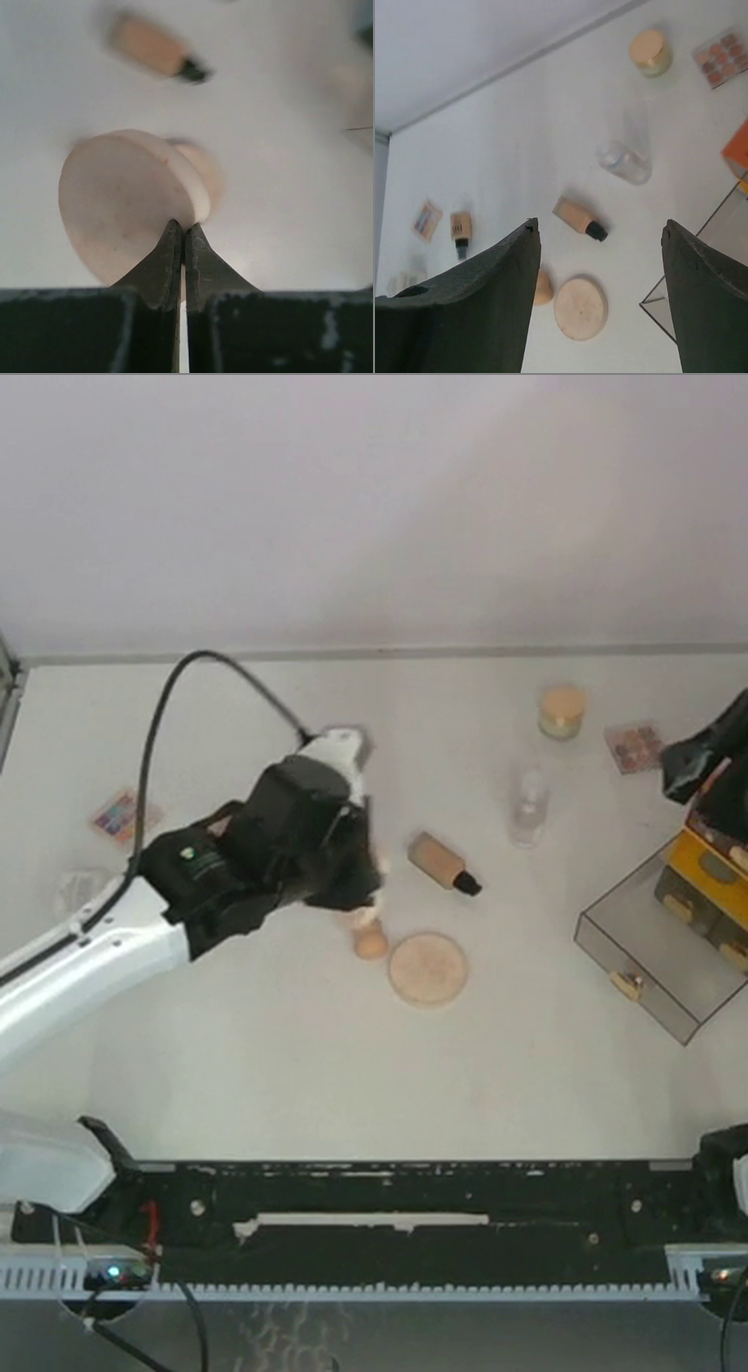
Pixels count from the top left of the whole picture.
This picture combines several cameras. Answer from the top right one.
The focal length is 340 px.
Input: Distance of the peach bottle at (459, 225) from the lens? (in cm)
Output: 66.7 cm
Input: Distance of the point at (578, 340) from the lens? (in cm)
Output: 49.7 cm
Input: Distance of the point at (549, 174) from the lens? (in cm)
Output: 60.6 cm
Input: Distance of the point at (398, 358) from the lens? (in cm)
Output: 5.5 cm
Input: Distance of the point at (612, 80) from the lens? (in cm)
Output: 57.1 cm
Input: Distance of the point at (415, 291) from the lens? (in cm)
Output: 7.8 cm
